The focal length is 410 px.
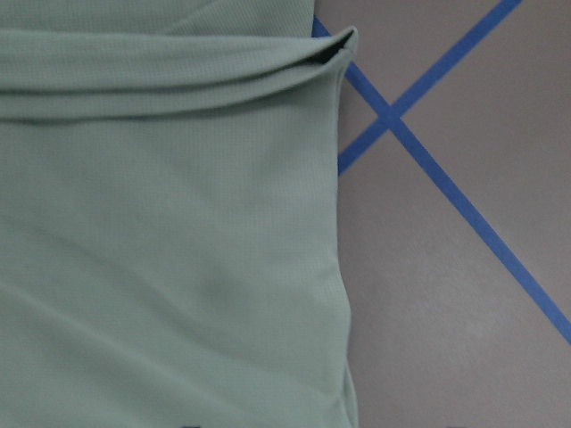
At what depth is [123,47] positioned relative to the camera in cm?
23.5

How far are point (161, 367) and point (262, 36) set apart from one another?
0.21 m

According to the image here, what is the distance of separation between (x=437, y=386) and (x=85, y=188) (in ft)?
0.83

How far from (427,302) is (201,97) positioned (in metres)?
0.19

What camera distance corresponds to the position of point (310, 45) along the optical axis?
0.799ft

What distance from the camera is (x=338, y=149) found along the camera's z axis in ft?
0.85

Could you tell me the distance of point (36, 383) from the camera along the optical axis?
23.7cm

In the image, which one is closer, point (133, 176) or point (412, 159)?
point (133, 176)

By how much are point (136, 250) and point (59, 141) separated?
0.248 feet

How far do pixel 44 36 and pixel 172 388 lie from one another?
216mm

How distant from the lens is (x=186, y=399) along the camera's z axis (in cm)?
24.3

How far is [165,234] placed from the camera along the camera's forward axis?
241 millimetres

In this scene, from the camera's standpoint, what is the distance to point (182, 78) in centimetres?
23.7

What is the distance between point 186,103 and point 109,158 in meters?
0.05

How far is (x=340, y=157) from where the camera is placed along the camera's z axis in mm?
261

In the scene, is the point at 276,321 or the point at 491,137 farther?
the point at 491,137

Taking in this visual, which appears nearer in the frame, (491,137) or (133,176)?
(133,176)

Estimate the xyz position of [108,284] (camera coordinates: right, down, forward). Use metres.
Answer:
(-0.104, 0.042, 0.241)

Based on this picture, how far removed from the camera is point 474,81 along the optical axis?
27.0 centimetres

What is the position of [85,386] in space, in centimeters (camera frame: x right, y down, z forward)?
(-11.8, 10.2, 24.1)

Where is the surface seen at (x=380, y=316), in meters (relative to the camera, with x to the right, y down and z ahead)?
(0.061, 0.068, 0.268)
